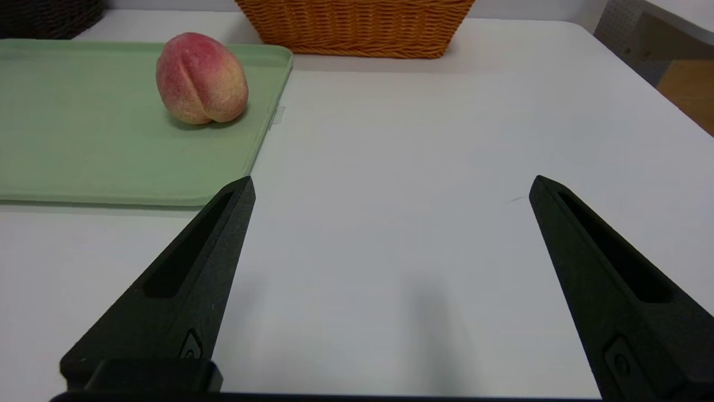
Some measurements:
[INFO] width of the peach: 7 centimetres.
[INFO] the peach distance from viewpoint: 28 centimetres.
